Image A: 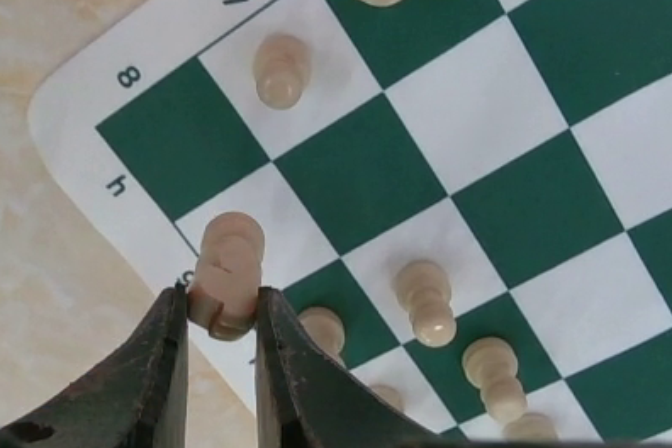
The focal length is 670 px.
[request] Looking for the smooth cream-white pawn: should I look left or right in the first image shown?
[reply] Right
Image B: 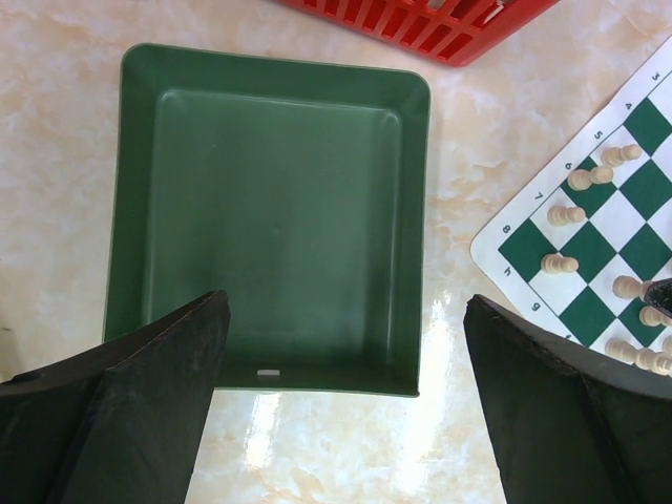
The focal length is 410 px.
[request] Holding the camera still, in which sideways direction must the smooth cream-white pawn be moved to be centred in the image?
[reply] Left
